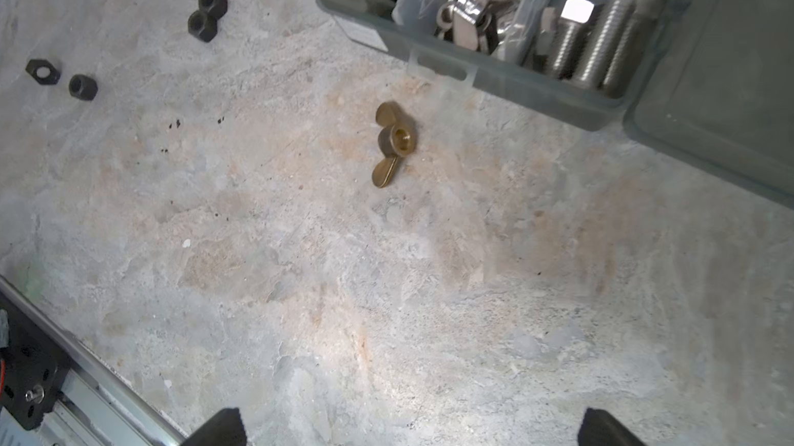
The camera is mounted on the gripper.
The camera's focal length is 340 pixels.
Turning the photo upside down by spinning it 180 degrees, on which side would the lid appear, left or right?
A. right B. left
B. left

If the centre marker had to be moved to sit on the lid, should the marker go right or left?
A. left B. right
B. right

